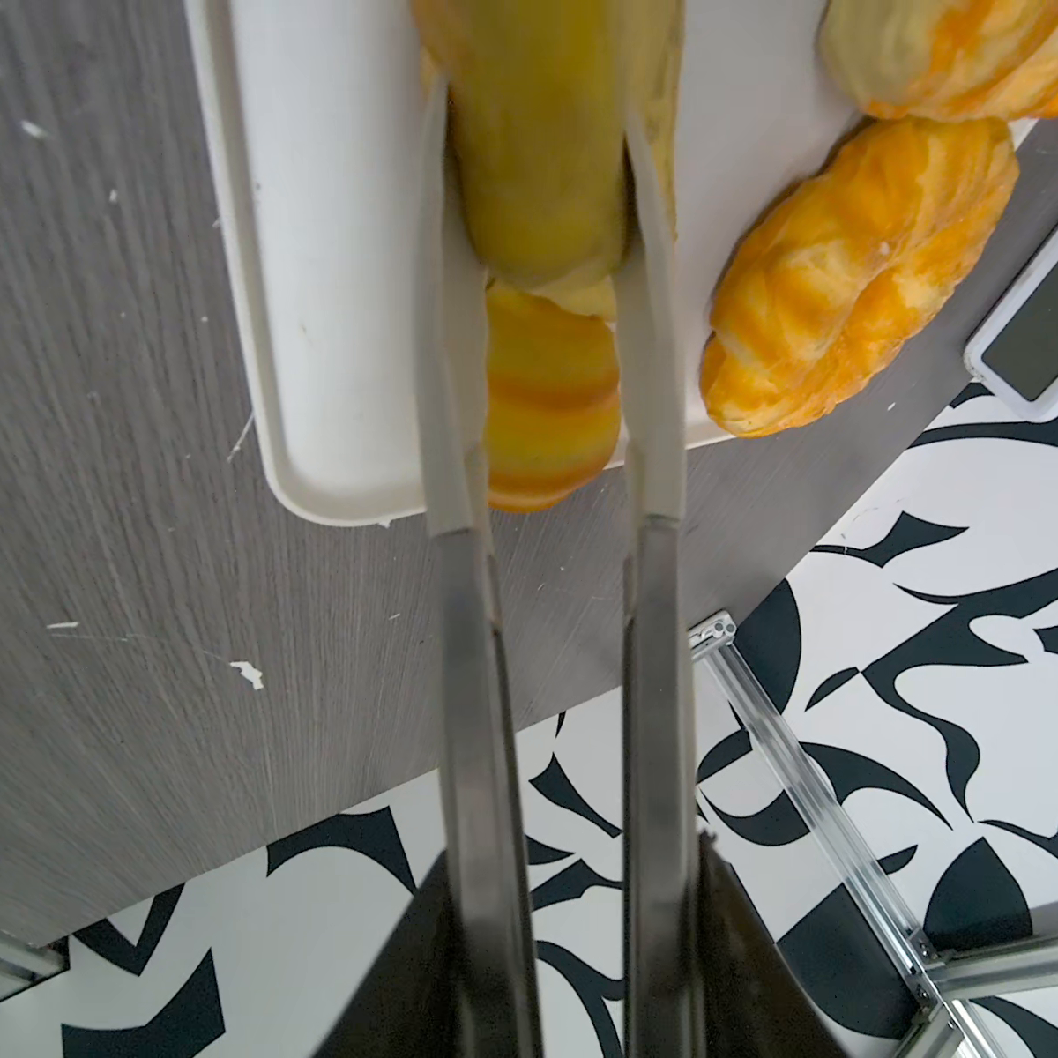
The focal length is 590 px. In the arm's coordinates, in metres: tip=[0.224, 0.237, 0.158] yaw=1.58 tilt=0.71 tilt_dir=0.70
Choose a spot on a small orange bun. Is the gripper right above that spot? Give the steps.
Small orange bun: at (555, 416)
Going straight down, the gripper lands at: (308, 309)
Offset right in the image ≈ 0.054 m
Offset up in the image ≈ -0.028 m
Image right, in the arm's axes = (cos(yaw), sin(yaw)) = (cos(1.58), sin(1.58)) = (-0.009, 1.000)
Image up, in the arm's axes = (-sin(yaw), cos(yaw)) = (-1.000, -0.009)
Move = offset right × image right + offset up × image up = 0.054 × (-0.009, 1.000) + (-0.028) × (-1.000, -0.009) = (0.028, 0.054) m
Target = tip + move = (0.224, 0.237) + (0.028, 0.054) = (0.252, 0.291) m
Distance to move = √(0.028² + 0.054²) = 0.061 m
Lined up (within 0.02 m)? 0.061 ≥ 0.02, so no
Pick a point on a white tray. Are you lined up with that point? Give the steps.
White tray: at (309, 68)
Going straight down, the gripper lands at: (308, 309)
Offset right in the image ≈ 0.018 m
Offset up in the image ≈ 0.051 m
Image right, in the arm's axes = (cos(yaw), sin(yaw)) = (cos(1.58), sin(1.58)) = (-0.009, 1.000)
Image up, in the arm's axes = (-sin(yaw), cos(yaw)) = (-1.000, -0.009)
Move = offset right × image right + offset up × image up = 0.018 × (-0.009, 1.000) + 0.051 × (-1.000, -0.009) = (-0.051, 0.018) m
Target = tip + move = (0.224, 0.237) + (-0.051, 0.018) = (0.173, 0.255) m
Distance to move = √((-0.051)² + 0.018²) = 0.054 m
Lined up (within 0.02 m)? 0.054 ≥ 0.02, so no
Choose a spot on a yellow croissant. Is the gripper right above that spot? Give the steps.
Yellow croissant: at (849, 266)
Going straight down, the gripper lands at: (308, 309)
Offset right in the image ≈ 0.172 m
Offset up in the image ≈ -0.020 m (as if seen from straight overhead; perspective puts the point's pixel above the landing spot)
Image right, in the arm's axes = (cos(yaw), sin(yaw)) = (cos(1.58), sin(1.58)) = (-0.009, 1.000)
Image up, in the arm's axes = (-sin(yaw), cos(yaw)) = (-1.000, -0.009)
Move = offset right × image right + offset up × image up = 0.172 × (-0.009, 1.000) + (-0.020) × (-1.000, -0.009) = (0.018, 0.172) m
Target = tip + move = (0.224, 0.237) + (0.018, 0.172) = (0.242, 0.409) m
Distance to move = √(0.018² + 0.172²) = 0.173 m
Lined up (within 0.02 m)? 0.173 ≥ 0.02, so no
